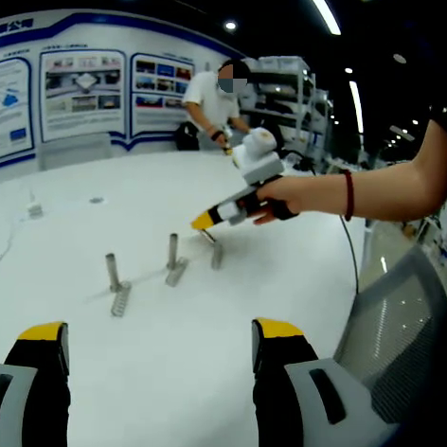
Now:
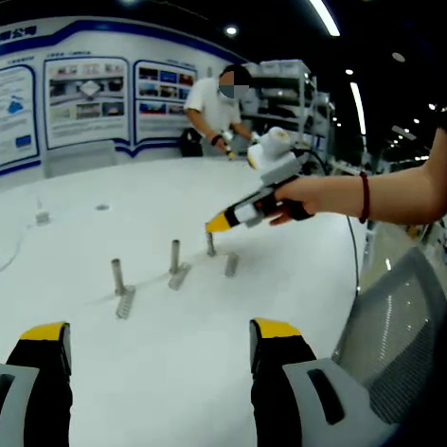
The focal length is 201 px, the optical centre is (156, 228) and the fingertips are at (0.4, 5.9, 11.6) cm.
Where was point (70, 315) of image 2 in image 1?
[66, 313]
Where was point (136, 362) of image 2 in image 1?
[133, 362]
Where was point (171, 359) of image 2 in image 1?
[169, 359]
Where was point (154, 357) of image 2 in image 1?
[152, 357]
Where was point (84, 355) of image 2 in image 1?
[80, 355]
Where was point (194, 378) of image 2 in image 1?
[193, 378]
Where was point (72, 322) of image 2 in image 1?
[70, 322]
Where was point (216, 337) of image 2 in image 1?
[215, 336]
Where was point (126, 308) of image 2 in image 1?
[122, 305]
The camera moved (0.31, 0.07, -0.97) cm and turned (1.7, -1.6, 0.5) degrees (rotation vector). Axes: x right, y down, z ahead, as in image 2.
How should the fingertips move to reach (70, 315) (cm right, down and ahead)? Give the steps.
In image 1: (66, 313)
Lens distortion: too large to triangulate
Depth by eye ≈ 23.7 cm
Right of the camera ≈ -11.7 cm
Down from the camera ≈ 11.8 cm
From the fingertips = (right, down, depth) - fingertips = (-11.7, 11.8, 23.7) - (0.4, 5.9, 11.6) = (-12.1, 5.9, 12.1) cm
Between the fingers? no
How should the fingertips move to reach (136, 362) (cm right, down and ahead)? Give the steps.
In image 1: (133, 362)
Lens distortion: too large to triangulate
Depth by eye ≈ 18.4 cm
Right of the camera ≈ -2.1 cm
Down from the camera ≈ 14.6 cm
From the fingertips = (right, down, depth) - fingertips = (-2.1, 14.6, 18.4) - (0.4, 5.9, 11.6) = (-2.5, 8.7, 6.8) cm
Between the fingers? no
